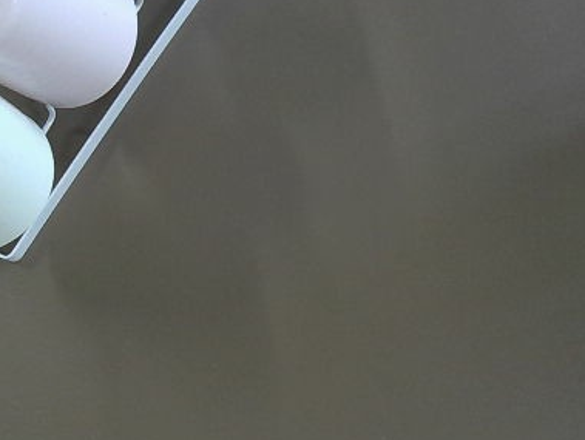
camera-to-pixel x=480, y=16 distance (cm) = 43
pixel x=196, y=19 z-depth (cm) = 43
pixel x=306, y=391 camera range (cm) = 39
